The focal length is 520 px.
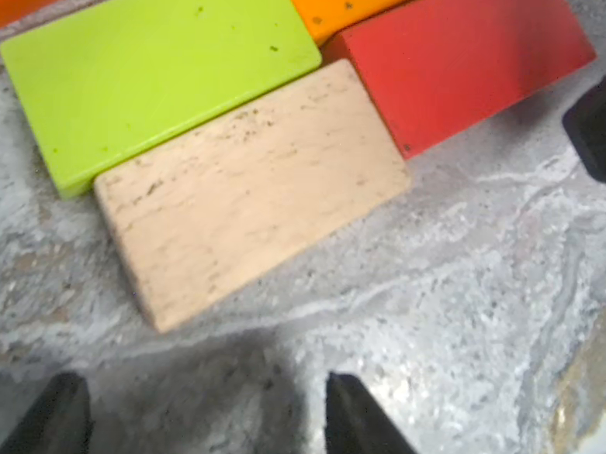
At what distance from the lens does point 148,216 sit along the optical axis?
0.290 feet

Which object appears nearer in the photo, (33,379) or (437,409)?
(33,379)

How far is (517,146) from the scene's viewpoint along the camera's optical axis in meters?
0.13

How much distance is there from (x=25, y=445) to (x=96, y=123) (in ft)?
0.15

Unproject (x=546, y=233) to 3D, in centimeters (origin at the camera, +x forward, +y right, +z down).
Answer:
(13.3, 5.4, 0.0)

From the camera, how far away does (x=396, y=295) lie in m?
0.12

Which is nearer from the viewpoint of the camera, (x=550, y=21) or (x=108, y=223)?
(x=108, y=223)

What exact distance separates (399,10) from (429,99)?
0.02 meters

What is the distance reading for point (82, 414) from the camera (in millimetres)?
93

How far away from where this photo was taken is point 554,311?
13.2cm

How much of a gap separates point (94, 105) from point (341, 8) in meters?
0.05

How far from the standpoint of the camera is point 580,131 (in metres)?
0.11

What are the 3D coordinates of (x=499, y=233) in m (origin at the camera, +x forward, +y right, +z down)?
(0.129, 0.042, 0.000)

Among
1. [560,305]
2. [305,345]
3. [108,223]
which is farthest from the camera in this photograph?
[560,305]

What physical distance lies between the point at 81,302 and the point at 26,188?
2.3cm

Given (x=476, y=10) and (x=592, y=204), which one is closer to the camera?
(x=476, y=10)

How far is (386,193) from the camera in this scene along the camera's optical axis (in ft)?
0.34

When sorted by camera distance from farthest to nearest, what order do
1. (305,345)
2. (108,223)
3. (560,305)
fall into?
(560,305) > (305,345) > (108,223)

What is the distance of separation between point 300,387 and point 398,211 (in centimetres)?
4.0

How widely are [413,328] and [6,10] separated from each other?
102mm

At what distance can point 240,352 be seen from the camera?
10.5cm

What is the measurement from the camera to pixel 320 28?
0.339ft

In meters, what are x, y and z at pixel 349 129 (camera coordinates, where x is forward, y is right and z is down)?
(0.104, 0.009, -0.018)
